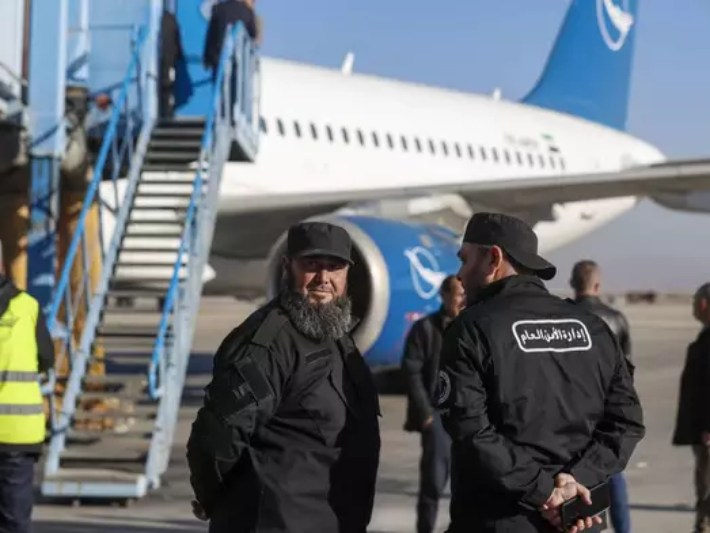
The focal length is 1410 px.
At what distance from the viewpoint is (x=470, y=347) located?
11.2 feet

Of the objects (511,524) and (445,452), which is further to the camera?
(445,452)

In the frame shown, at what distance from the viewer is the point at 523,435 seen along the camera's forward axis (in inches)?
135

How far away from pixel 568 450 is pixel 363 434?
1.67 feet

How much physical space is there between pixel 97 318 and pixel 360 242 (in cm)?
319

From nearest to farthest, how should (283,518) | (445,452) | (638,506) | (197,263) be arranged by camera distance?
(283,518)
(445,452)
(638,506)
(197,263)

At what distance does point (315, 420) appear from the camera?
3.40m

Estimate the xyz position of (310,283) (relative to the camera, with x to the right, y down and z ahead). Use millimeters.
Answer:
(-112, 42, 3519)

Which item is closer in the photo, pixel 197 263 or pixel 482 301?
pixel 482 301

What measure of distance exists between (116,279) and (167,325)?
917mm

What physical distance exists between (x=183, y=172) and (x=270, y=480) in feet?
23.6

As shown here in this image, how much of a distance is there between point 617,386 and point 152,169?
23.1 ft

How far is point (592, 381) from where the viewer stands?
354 centimetres

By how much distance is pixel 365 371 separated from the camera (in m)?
3.61

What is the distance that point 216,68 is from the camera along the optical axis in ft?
39.0

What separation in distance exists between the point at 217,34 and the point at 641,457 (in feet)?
16.0

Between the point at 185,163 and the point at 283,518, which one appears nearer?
the point at 283,518

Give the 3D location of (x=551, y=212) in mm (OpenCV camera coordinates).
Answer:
(2182, -594, 15656)

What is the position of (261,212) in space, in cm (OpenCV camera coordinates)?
(-89, -51, 1340)

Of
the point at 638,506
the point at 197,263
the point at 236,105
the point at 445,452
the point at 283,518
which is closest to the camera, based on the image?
the point at 283,518

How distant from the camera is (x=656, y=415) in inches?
516

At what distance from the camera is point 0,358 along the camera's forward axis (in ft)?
16.8

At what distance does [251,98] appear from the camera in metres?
12.5
